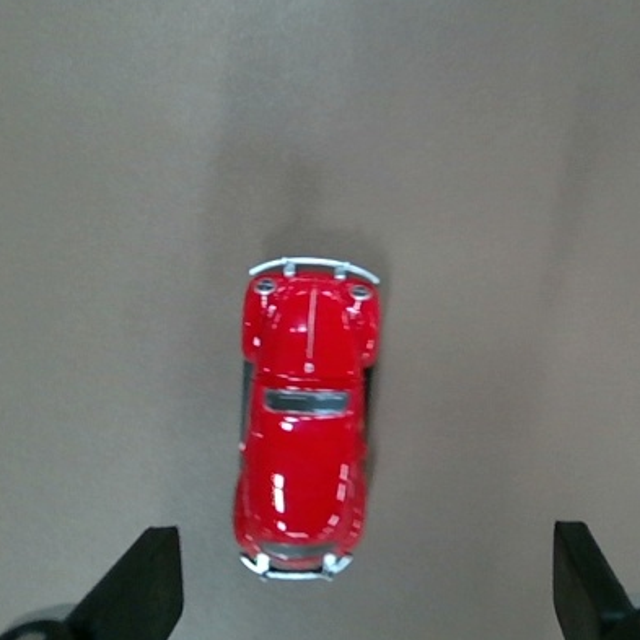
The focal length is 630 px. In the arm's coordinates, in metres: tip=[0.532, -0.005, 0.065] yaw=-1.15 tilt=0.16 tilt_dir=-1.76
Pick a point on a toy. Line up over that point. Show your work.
Toy: at (310, 308)
Where the gripper would land: (359, 451)
Error right in the picture ≈ -0.015 m
Error up in the picture ≈ 0.049 m
Picture right, in the arm's axes = (cos(yaw), sin(yaw)) = (cos(-1.15), sin(-1.15)) = (0.408, -0.913)
Picture up, in the arm's axes = (-sin(yaw), cos(yaw)) = (0.913, 0.408)
Move = error right × picture right + error up × picture up = -0.015 × (0.408, -0.913) + 0.049 × (0.913, 0.408) = (0.039, 0.034) m
Goal = tip + move = (0.532, -0.005) + (0.039, 0.034) = (0.571, 0.029) m
Length of the move = √(0.039² + 0.034²) = 0.052 m
Lined up to begin with (within 0.02 m)? 0.052 ≥ 0.02, so no
